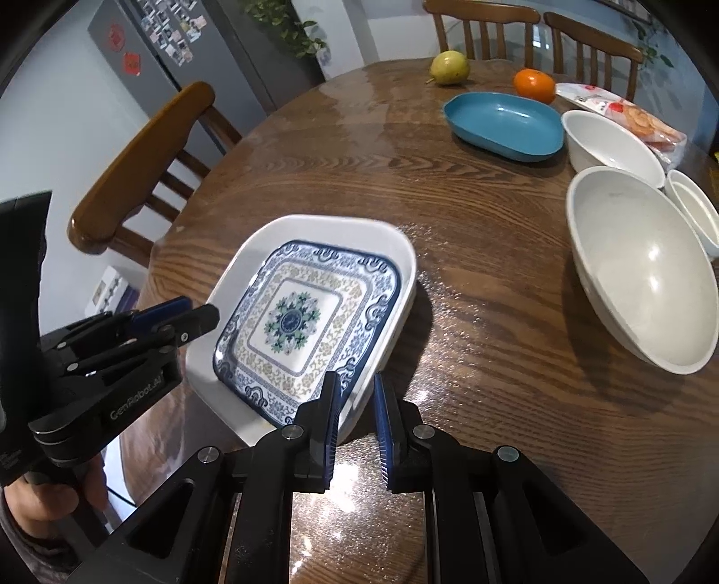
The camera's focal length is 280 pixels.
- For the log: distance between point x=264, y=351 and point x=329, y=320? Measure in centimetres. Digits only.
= 4.3
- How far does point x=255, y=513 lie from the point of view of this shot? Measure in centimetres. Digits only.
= 4.6
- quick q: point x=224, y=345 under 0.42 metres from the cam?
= yep
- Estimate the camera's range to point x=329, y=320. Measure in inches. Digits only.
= 5.9
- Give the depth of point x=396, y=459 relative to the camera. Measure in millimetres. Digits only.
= 69
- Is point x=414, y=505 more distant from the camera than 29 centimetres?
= nope
